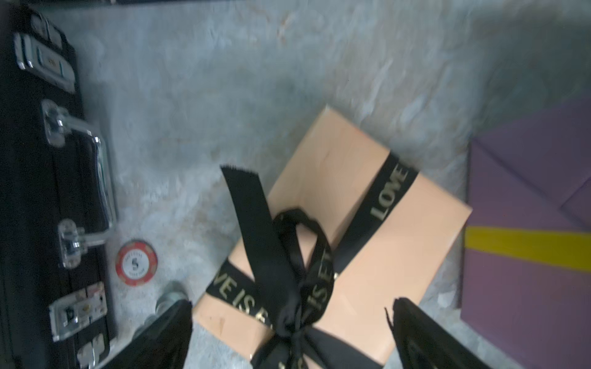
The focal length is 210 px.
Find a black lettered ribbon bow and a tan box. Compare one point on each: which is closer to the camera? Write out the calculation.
Black lettered ribbon bow: pixel (294, 291), depth ≈ 12.9 cm
Tan box: pixel (329, 173), depth ≈ 15.1 cm
Compare the depths: 12.9 < 15.1
Closer to the camera: black lettered ribbon bow
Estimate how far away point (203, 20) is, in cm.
22.2
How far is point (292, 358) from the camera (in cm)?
12.3
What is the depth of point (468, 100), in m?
0.21
